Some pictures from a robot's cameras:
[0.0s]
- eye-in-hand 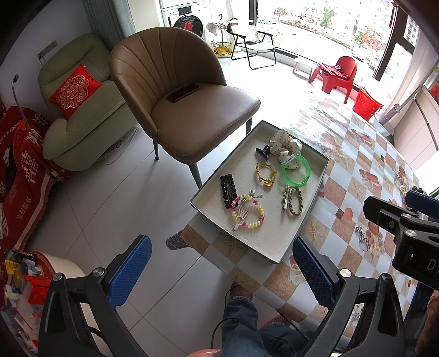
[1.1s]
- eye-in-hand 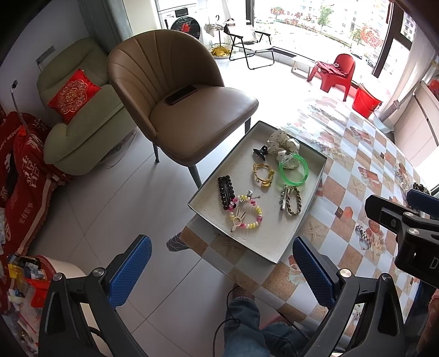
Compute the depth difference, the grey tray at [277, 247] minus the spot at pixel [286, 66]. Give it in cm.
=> -140.3 centimeters
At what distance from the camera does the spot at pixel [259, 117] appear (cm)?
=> 127.9 centimeters
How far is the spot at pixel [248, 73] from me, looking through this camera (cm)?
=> 161.3 centimeters
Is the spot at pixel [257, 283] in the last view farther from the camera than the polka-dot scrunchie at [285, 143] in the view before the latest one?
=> no
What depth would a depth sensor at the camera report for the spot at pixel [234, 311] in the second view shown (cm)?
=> 58.9 centimeters
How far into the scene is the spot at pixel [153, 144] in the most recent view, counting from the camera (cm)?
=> 112.2 centimeters
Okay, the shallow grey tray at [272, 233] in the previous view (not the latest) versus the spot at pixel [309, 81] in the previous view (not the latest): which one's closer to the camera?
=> the shallow grey tray at [272, 233] in the previous view (not the latest)
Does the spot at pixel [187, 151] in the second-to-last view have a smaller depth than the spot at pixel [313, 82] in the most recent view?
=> yes
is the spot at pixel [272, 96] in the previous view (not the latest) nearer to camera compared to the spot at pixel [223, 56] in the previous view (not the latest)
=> yes
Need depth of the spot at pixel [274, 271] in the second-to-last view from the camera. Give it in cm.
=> 29.9 centimeters
